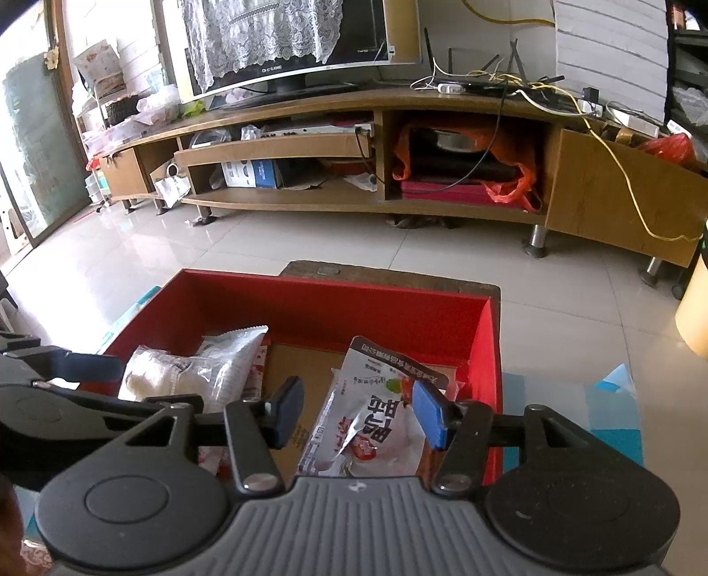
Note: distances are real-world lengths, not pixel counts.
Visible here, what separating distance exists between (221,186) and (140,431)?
1.150m

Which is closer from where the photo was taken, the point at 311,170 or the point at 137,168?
the point at 311,170

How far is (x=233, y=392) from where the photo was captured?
0.713 feet

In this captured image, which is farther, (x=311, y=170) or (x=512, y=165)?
(x=311, y=170)

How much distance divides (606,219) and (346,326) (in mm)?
657

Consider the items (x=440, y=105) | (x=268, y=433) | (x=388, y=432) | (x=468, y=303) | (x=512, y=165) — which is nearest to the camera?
(x=268, y=433)

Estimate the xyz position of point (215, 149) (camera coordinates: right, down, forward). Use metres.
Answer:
(-0.416, -0.470, 0.831)

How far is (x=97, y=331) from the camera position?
0.764 meters

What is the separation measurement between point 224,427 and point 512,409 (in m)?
0.216

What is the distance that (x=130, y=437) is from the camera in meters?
0.063

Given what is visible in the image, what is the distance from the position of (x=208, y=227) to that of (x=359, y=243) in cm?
59.9

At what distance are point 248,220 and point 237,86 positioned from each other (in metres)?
0.486

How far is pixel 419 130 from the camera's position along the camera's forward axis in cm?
71.6

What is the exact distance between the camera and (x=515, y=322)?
0.631 meters

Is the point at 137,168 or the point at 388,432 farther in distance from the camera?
the point at 137,168

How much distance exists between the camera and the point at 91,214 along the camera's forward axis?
164.5 centimetres

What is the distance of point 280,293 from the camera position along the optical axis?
0.271 meters

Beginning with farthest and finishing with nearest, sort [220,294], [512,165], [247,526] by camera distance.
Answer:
[512,165], [220,294], [247,526]

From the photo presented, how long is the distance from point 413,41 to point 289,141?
432mm

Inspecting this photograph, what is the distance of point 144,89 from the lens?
112.4 cm

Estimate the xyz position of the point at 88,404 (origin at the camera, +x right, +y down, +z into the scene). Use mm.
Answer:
(-104, 37, 92)

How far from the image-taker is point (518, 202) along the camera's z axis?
2.232ft

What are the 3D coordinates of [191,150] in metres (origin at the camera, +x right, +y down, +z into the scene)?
(-0.522, -0.497, 0.864)
